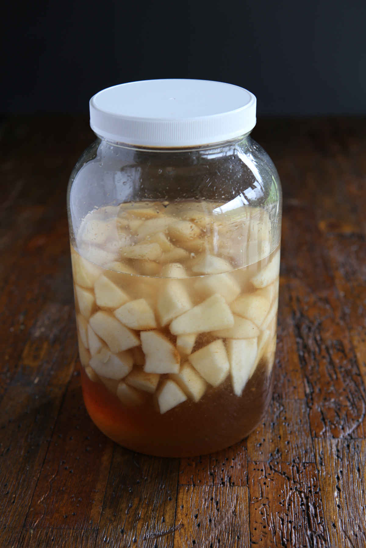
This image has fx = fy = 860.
> Tell me the distance from the camera to the glass jar seen at x=175, y=266.
[A] 157.6 centimetres
[B] 61.0 centimetres
[C] 38.0 centimetres
[D] 98.1 centimetres
B
> Is the distance from the camera to the spot at x=359, y=354 smaller than the distance from the camera to the spot at x=118, y=123?
[A] Yes
[B] No
B
> What's nearer the camera in this picture, the spot at x=334, y=400 or the chopped pear piece seen at x=204, y=317?
[A] the chopped pear piece seen at x=204, y=317
[B] the spot at x=334, y=400
A
> How far from the camera would you say the white plastic lid seen at x=173, y=112 is?
[A] 58.7 centimetres
[B] 27.7 centimetres
A
> How long would a straight line from the white plastic lid seen at x=173, y=112 to the chopped pear piece seen at x=204, y=317 be?
[A] 7.3 centimetres
[B] 14.6 centimetres
B
> The spot at x=13, y=317 — depth?
[A] 86.5 centimetres
[B] 185.3 centimetres
[C] 849.3 centimetres
[D] 396.7 centimetres
A
